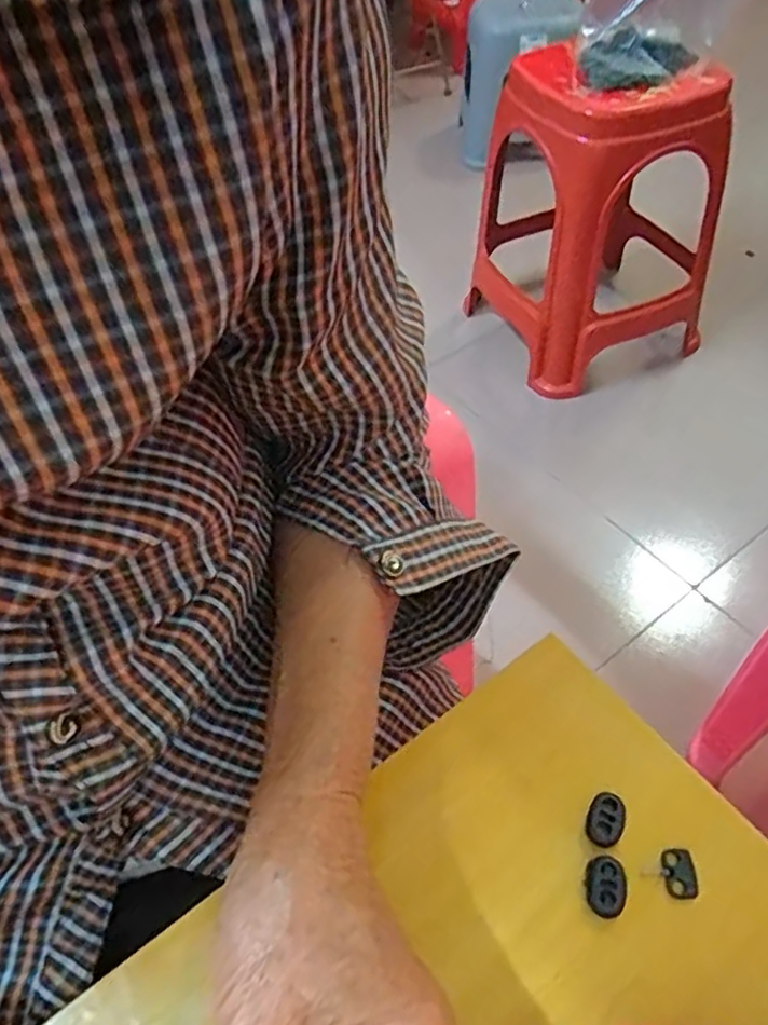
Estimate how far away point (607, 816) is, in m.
0.29
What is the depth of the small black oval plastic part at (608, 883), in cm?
27.7
